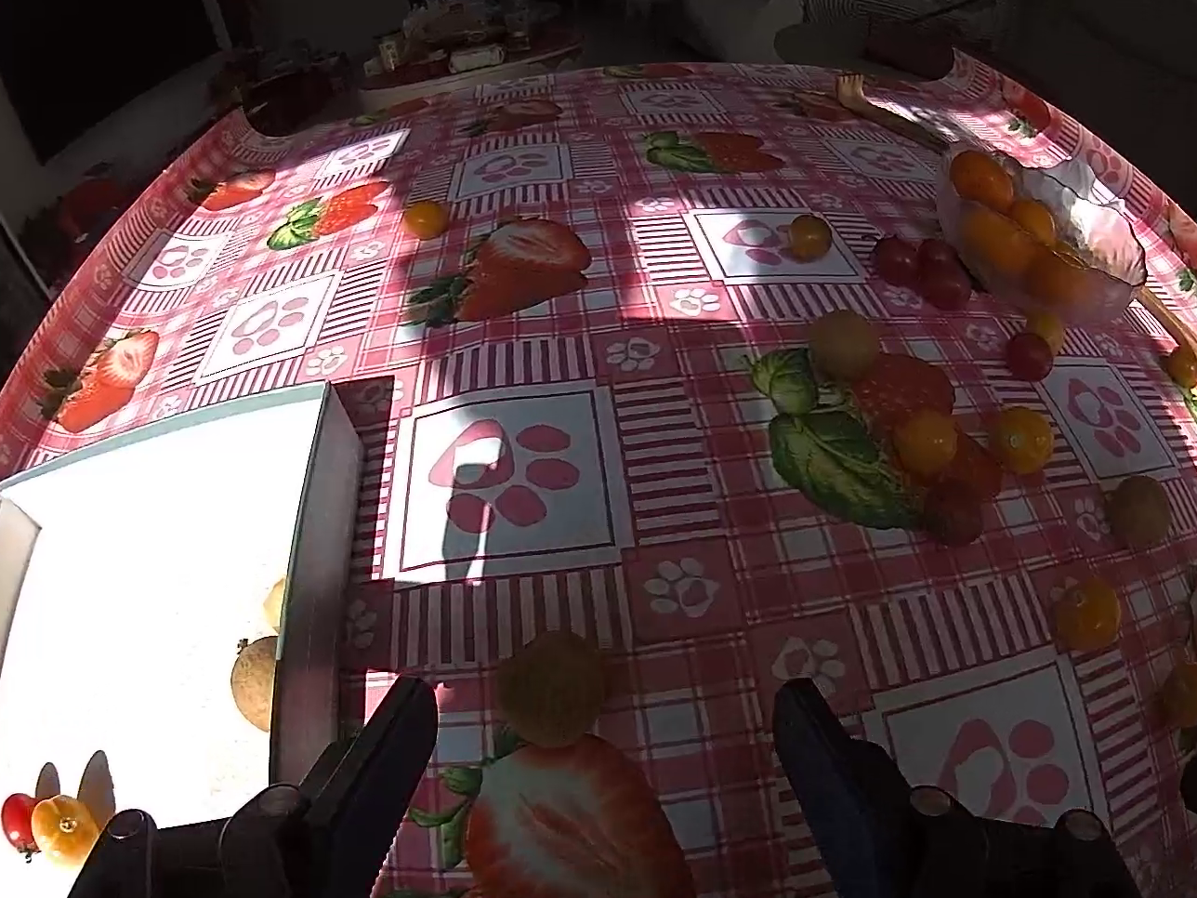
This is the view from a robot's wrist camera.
If you trim the photo inward from its right edge, which gets cut off first, the brownish-yellow round fruit at (552, 689) or the brown round fruit at (253, 682)?
Answer: the brownish-yellow round fruit
To increase the gap between the brown round fruit at (253, 682) and the brownish-yellow round fruit at (552, 689) by moving only the brown round fruit at (253, 682), do I sweep it right or left in the image?
Answer: left
